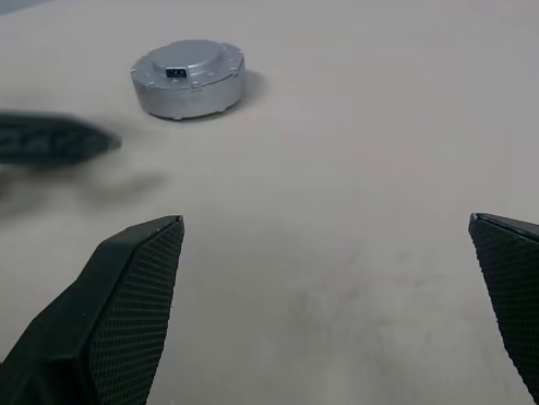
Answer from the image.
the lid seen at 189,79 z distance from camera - 31 centimeters.
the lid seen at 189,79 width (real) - 8 centimeters.
